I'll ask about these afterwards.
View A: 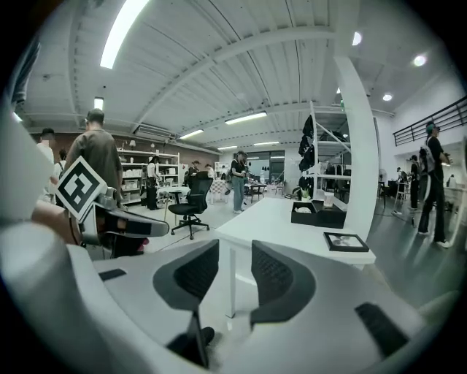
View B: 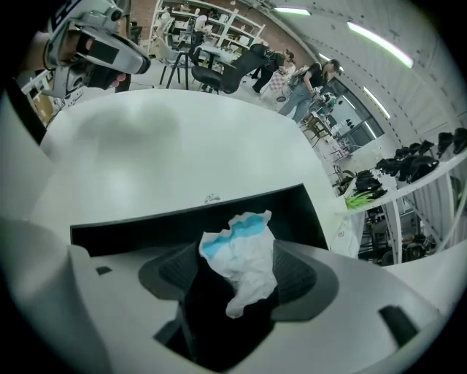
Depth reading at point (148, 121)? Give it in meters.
Approximately 0.14 m

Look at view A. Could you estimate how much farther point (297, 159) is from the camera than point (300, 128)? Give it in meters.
Approximately 1.12 m

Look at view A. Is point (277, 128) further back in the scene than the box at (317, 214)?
Yes

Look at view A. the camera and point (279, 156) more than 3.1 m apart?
Yes

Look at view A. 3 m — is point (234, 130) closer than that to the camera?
No

